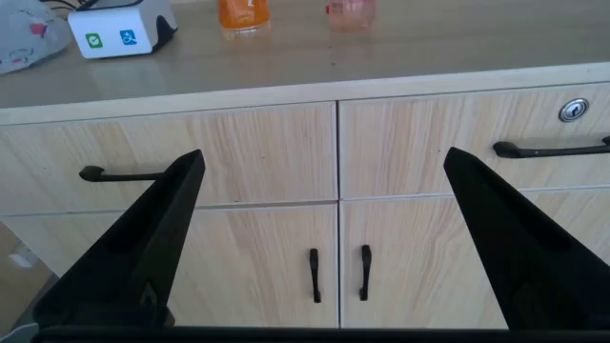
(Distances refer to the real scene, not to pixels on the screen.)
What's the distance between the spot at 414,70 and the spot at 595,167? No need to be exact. The segment joining the spot at 414,70 and the spot at 595,167 has a length of 0.24 m.
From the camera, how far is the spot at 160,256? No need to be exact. The distance between the lens and the spot at 160,256 is 0.08 m.
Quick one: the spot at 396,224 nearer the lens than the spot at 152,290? no
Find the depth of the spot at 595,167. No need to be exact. From where the picture was taken, the spot at 595,167 is about 0.34 m away.
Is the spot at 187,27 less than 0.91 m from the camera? yes
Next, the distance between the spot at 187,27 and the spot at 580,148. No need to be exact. The straight-line distance between the spot at 187,27 and the spot at 580,148 is 0.50 m.
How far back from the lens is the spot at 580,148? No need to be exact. In camera coordinates, the spot at 580,148 has a depth of 0.31 m.
